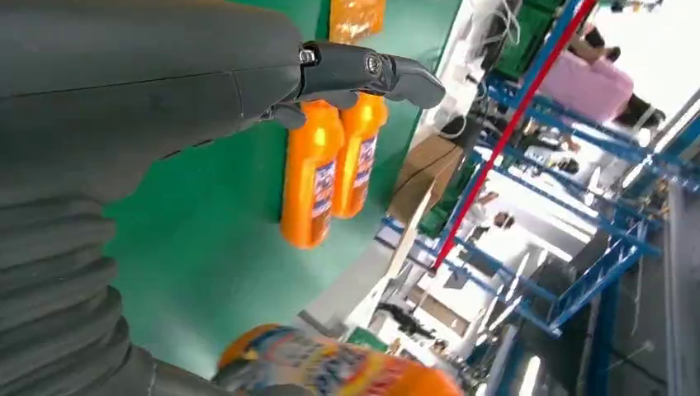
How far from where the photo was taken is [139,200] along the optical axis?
0.35 m

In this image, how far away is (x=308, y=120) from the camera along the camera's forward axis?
1.514 ft

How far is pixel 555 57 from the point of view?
6.229ft
